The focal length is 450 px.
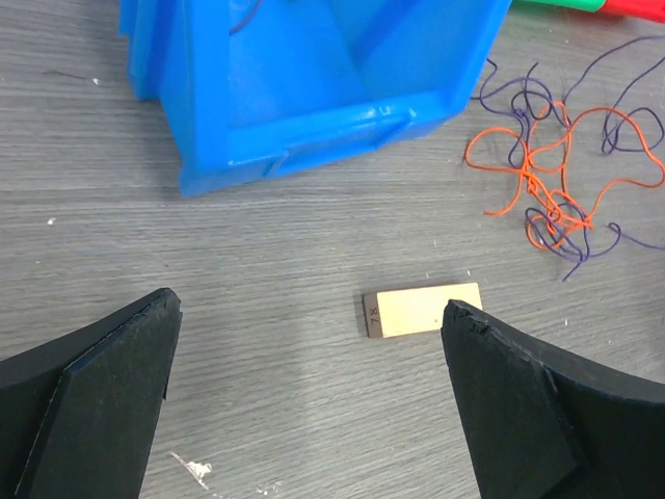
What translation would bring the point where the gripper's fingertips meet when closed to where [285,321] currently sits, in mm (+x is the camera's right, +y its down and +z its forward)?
(-17, 19, 82)

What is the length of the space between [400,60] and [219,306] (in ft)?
0.545

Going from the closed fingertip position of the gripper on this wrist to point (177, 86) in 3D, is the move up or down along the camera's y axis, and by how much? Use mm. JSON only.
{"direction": "up", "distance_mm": 87}

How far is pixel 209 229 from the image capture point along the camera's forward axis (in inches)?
8.80

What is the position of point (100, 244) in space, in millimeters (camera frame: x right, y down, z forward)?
(-105, -2, 199)

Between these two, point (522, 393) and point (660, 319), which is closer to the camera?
point (522, 393)

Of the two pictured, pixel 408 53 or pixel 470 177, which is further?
pixel 470 177

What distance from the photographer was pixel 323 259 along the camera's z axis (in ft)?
0.819

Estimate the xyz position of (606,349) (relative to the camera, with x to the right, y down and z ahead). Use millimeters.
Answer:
(208, 76, 345)

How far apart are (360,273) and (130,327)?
0.165 metres

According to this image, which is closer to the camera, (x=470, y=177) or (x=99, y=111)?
(x=99, y=111)

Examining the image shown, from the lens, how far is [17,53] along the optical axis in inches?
7.83

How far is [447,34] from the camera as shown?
22.1 cm

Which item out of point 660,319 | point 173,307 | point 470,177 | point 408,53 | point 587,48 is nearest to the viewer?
point 173,307

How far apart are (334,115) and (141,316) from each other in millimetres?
129

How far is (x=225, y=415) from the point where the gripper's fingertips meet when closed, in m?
0.094

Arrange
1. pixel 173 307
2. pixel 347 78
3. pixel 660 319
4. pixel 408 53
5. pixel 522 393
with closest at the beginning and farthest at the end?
pixel 522 393 < pixel 173 307 < pixel 408 53 < pixel 347 78 < pixel 660 319

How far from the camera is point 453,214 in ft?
0.990

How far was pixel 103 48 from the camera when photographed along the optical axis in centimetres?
21.8

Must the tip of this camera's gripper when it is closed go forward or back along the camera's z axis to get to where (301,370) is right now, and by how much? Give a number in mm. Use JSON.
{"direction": "forward", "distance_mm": 81}

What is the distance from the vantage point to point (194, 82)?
0.146 metres

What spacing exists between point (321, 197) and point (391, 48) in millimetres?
93

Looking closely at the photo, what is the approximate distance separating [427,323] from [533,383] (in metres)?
0.170

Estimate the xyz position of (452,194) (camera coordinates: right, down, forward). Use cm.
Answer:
(8.1, -3.7, 30.6)

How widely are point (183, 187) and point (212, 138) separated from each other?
39 mm

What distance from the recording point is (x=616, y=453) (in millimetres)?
64

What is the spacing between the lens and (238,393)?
8.39 inches
